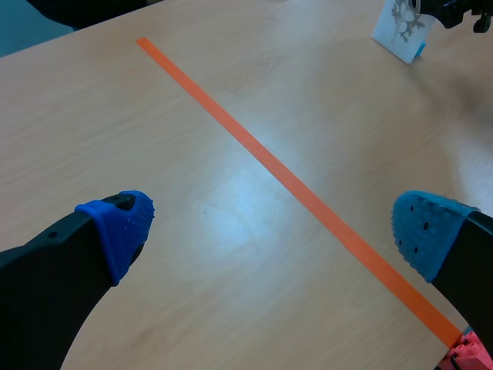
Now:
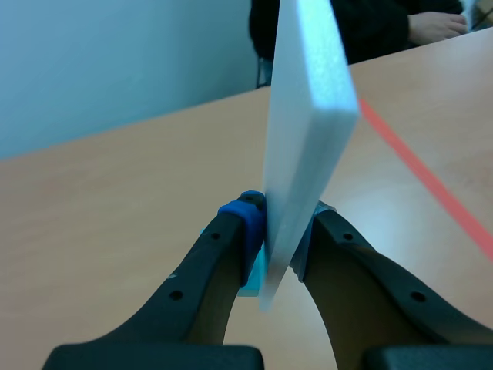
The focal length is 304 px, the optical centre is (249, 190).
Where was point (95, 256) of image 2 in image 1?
out of view
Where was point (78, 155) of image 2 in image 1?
out of view
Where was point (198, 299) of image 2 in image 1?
on the gripper
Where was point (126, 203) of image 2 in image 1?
out of view
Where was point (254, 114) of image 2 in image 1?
[34, 66]
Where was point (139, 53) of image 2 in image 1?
out of view
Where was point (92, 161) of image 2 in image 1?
out of view
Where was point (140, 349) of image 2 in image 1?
on the gripper
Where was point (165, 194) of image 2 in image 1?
out of view
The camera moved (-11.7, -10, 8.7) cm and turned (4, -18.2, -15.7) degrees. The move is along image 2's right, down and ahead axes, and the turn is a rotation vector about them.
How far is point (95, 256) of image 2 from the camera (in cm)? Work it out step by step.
In image 1: out of view, so can't triangulate
Depth by eye ≈ 34.6 cm
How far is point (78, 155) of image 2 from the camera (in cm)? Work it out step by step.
In image 1: out of view, so can't triangulate
Depth by eye ≈ 45.4 cm
